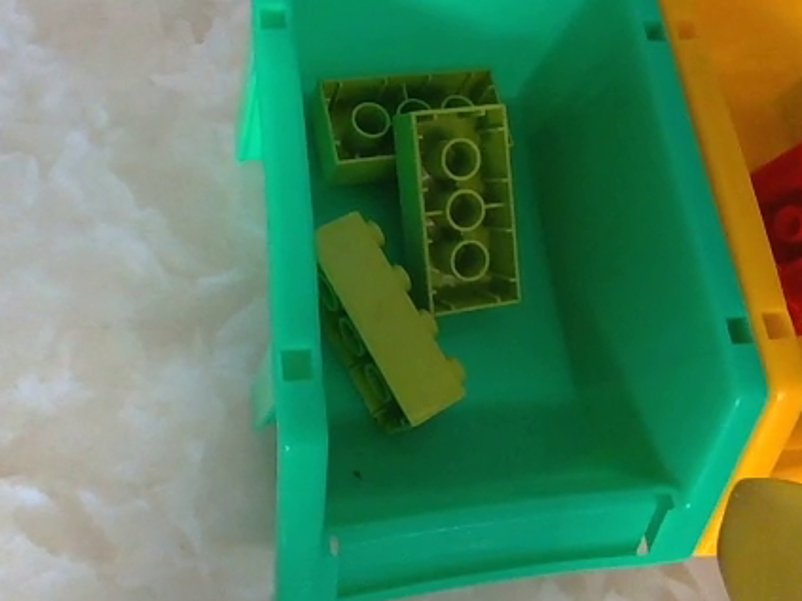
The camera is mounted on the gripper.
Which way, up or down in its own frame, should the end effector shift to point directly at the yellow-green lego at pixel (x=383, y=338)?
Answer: down
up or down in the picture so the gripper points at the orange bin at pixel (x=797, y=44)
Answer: up
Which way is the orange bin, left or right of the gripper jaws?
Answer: right
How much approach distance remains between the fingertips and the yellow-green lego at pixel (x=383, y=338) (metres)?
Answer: around 0.112 metres
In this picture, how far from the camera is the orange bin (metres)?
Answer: around 0.277 metres
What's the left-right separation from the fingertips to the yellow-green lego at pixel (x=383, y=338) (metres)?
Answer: right 0.010 metres
